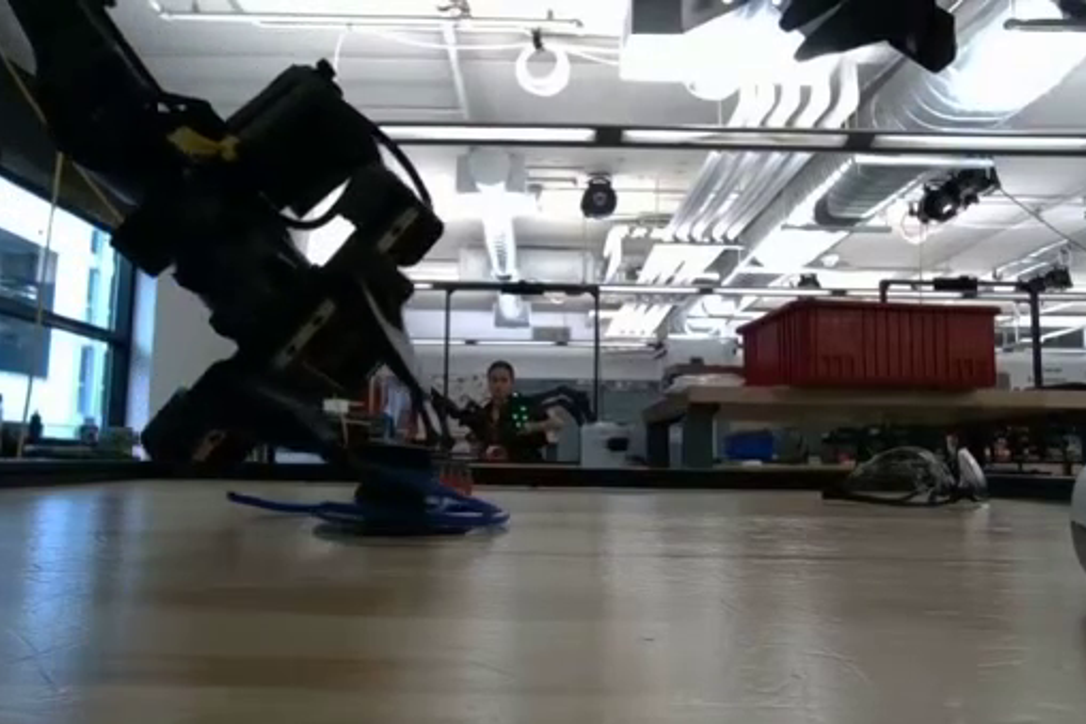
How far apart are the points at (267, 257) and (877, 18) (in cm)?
40.4
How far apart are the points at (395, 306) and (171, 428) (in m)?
0.119
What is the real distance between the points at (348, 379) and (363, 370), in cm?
1.0
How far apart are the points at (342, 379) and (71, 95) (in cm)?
20.2
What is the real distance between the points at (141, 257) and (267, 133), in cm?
10.5
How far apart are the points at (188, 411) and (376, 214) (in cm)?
13.1
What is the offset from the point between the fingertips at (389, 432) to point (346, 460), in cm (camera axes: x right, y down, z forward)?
-1.9, 1.2, -0.4
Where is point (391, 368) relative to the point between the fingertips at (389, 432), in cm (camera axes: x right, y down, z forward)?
0.2, -2.9, -0.4
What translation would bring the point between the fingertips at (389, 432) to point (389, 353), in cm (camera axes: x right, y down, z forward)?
0.1, -3.6, -0.3
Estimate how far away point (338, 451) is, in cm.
31.6
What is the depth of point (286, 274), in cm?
34.3
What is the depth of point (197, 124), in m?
0.371
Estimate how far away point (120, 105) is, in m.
0.366
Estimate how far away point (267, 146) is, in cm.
38.0
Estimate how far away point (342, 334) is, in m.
0.400
